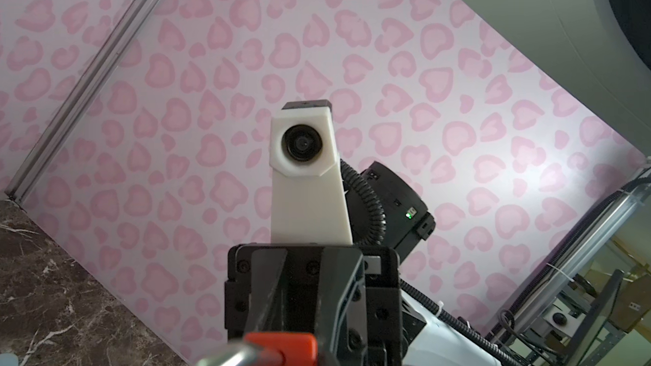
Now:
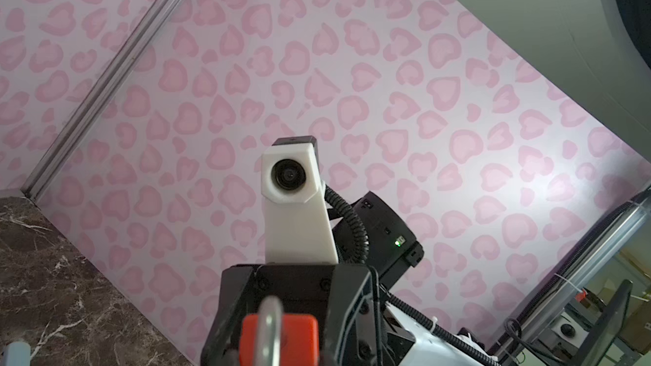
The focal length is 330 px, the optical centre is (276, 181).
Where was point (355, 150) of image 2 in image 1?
[347, 144]
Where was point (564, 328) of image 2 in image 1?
[556, 317]
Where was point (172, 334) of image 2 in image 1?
[166, 334]
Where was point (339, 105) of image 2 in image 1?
[331, 98]
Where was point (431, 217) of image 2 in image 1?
hidden
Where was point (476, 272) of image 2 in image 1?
[469, 263]
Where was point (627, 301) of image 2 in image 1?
[618, 288]
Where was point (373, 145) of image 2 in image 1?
[366, 138]
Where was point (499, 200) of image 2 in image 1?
[492, 191]
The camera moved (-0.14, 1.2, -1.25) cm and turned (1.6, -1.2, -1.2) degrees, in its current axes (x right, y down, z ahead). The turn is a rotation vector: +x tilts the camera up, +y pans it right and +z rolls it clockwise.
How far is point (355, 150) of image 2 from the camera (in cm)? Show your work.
In image 1: (347, 144)
Lens distortion: small
Corrected for the turn = (347, 144) rotated by (-1.6, 1.2, 1.2) degrees = (355, 155)
Parallax in y = 155 - 150 = 5 px, too small to triangulate
Depth by eye: about 74.5 cm
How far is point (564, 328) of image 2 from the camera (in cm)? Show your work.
In image 1: (556, 317)
Lens distortion: small, but non-square pixels can throw off triangulation
Depth by eye: about 66.3 cm
